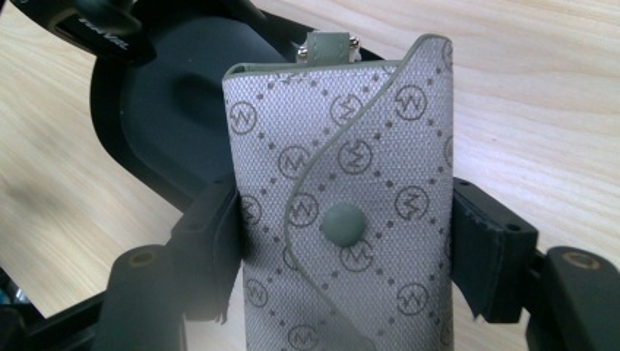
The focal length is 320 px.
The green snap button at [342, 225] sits 8 cm from the camera.
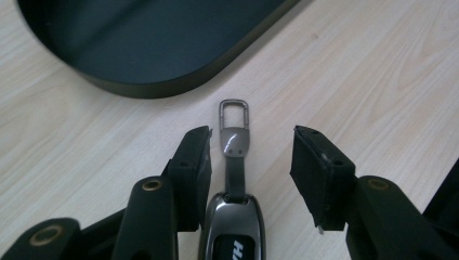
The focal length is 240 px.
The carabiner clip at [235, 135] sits 16 cm from the camera.
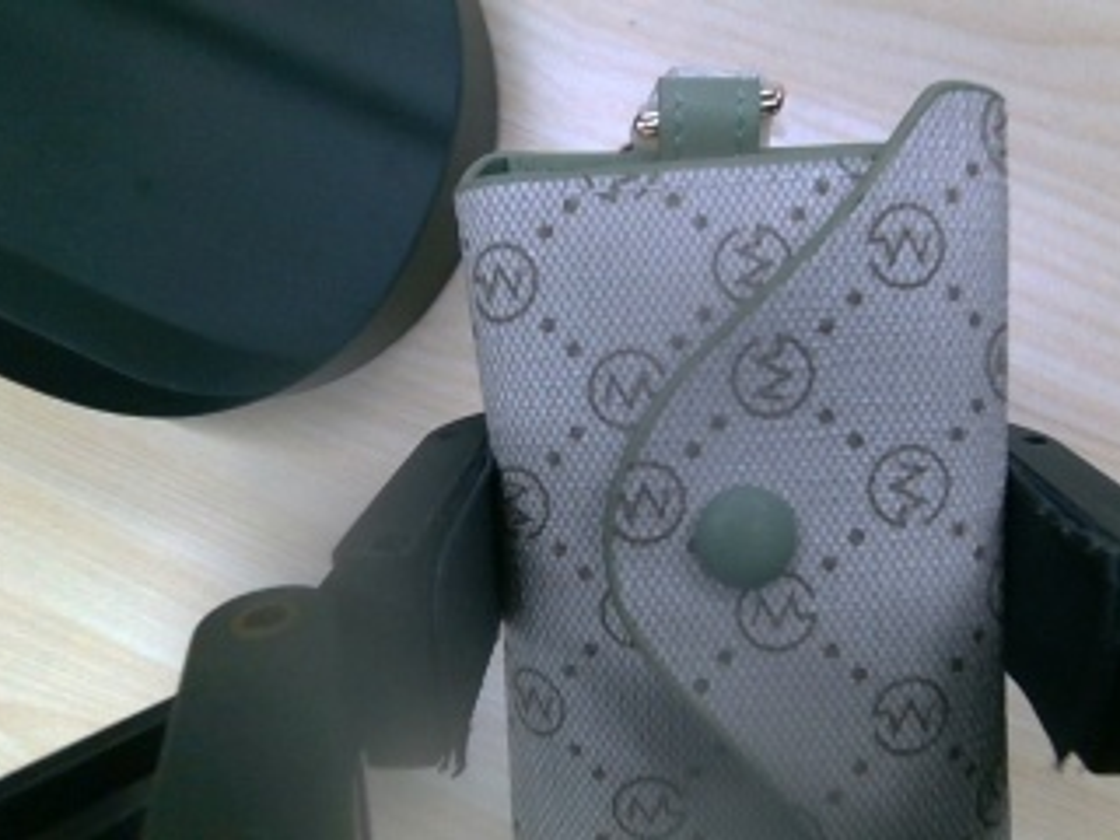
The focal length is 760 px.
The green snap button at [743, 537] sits 8 cm from the camera.
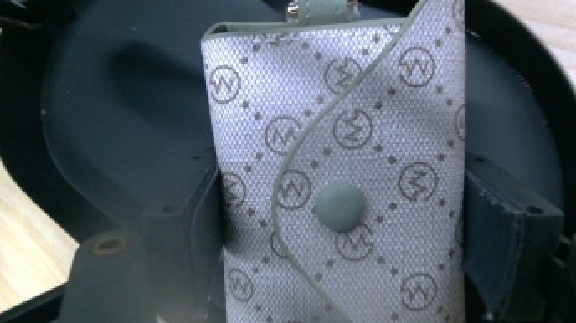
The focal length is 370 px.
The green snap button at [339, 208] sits 8 cm from the camera.
